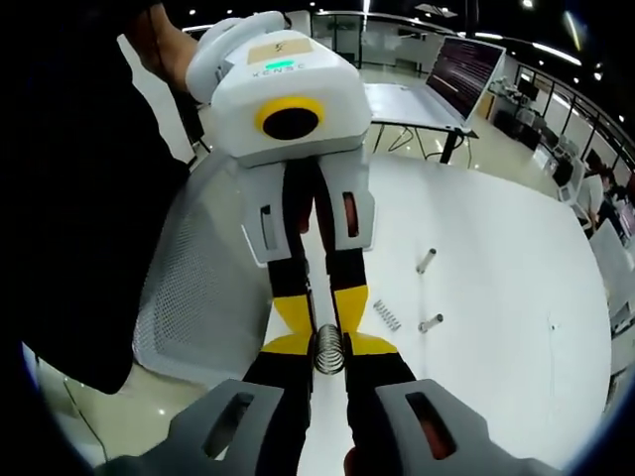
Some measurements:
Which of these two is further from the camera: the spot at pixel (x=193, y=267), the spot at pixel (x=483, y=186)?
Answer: the spot at pixel (x=483, y=186)
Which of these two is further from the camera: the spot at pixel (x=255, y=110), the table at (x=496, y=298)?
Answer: the table at (x=496, y=298)
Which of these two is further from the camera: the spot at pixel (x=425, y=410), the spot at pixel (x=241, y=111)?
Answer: the spot at pixel (x=241, y=111)
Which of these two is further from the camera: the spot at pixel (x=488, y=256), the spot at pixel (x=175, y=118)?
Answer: the spot at pixel (x=175, y=118)
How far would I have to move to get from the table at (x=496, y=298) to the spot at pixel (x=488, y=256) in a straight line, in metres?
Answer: 0.093 metres
